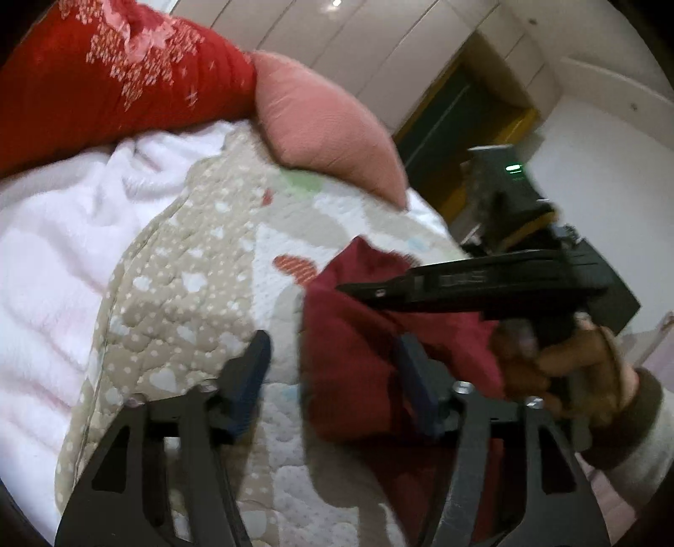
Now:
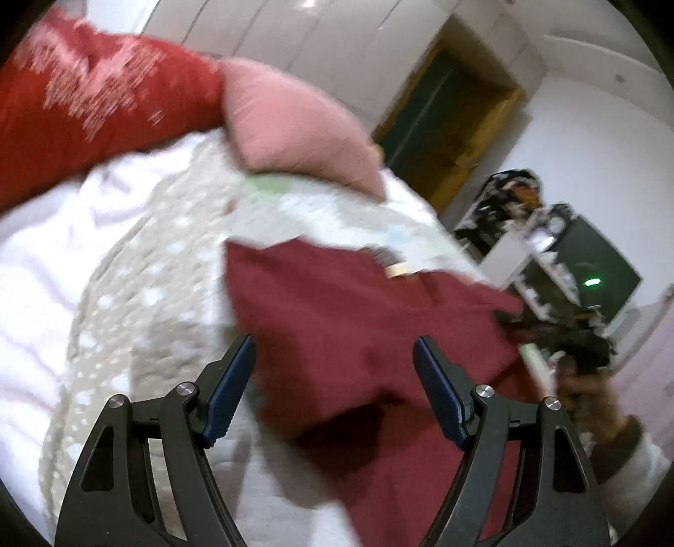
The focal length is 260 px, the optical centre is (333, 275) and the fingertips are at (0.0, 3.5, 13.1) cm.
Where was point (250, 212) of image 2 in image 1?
[287, 206]
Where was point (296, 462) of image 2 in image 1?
[348, 463]
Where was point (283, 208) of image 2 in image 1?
[317, 206]
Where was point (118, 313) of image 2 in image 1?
[157, 297]
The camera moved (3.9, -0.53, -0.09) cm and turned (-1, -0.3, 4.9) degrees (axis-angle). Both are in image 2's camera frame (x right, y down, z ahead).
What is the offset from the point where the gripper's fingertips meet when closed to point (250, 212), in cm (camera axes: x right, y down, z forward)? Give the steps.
Same point in image 1: (287, 206)
Lens distortion: too large to triangulate
Depth by eye ≈ 29.5 cm
Right of the camera ≈ -9.9 cm
Down from the camera ≈ -7.6 cm
From the fingertips = (right, down, depth) - fingertips = (-9.9, -7.6, 29.5) - (0.0, 3.5, 13.1) = (-9.9, -11.1, 16.4) cm
If I closed now, would that point be between the fingertips? no
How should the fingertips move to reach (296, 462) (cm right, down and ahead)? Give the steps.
Same point in image 1: (348, 463)
Lens distortion: too large to triangulate
Depth by eye ≈ 11.8 cm
Right of the camera ≈ -2.1 cm
Down from the camera ≈ 10.6 cm
From the fingertips = (right, down, depth) - fingertips = (-2.1, 10.6, 11.8) - (0.0, 3.5, 13.1) = (-2.1, 7.1, -1.3) cm
If I closed now, would that point be between the fingertips? no
